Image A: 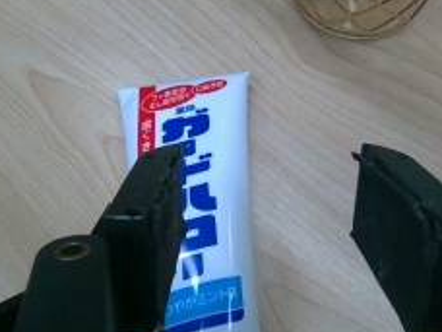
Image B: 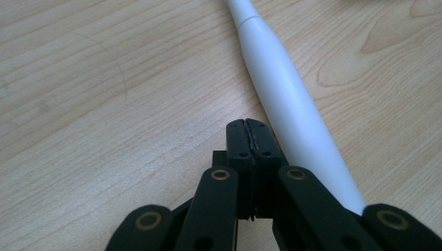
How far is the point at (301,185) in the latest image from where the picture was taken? about 6.6cm
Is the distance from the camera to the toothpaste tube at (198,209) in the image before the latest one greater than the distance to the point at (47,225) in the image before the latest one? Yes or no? no
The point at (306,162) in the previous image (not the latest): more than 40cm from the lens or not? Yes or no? no
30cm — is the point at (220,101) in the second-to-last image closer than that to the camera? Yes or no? yes
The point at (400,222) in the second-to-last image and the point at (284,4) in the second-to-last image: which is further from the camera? the point at (284,4) in the second-to-last image
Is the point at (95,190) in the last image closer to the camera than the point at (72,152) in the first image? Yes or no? yes
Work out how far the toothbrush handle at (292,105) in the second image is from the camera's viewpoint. about 11.3cm
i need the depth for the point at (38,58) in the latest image about 12.9cm
